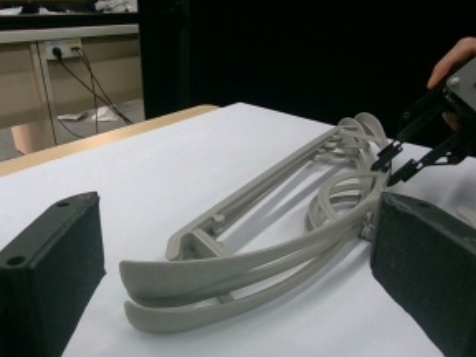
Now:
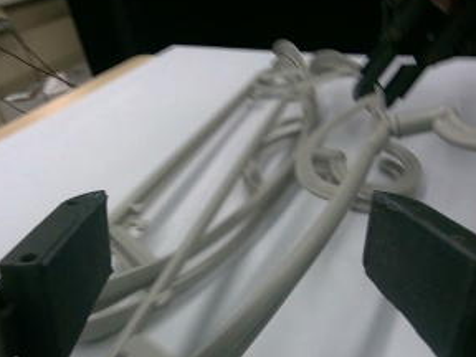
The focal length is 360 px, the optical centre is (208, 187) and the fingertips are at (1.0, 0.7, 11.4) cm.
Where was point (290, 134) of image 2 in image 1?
[351, 195]
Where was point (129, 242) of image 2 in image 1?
[210, 242]
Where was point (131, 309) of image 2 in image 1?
[209, 310]
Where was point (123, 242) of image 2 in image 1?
[204, 241]
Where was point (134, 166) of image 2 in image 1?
[203, 196]
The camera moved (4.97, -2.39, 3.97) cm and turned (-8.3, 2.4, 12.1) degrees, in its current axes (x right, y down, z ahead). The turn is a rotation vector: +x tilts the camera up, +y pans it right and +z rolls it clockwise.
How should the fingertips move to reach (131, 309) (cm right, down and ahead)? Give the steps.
Match in image 1: (209, 310)
Lens distortion: small
Corrected for the turn = (209, 310) rotated by (8.3, -2.4, -12.1) degrees = (214, 253)
Disparity in x = 214 - 131 = 83 px
Pixels from centre = 214 - 208 = 6 px
Depth = (focal length * move right - pixels from centre * move ahead) / disparity = (360 * 4.97 - 6 * 3.97) / 83 = (1789.2 - 23.82) / 83 = 1765.38 / 83 = 21.3 cm
Right of the camera = (x - centre x) * depth / focal length = (131 - 208) * 21.3 / 360 = -4.6 cm
Down from the camera = (y - centre y) * depth / focal length = (309 - 187) * 21.3 / 360 = 7.2 cm
From the fingertips = (right, down, depth) - fingertips = (-4.6, 7.2, 21.3) - (1.0, 0.7, 11.4) = (-5.6, 6.5, 9.9) cm
Between the fingers? no
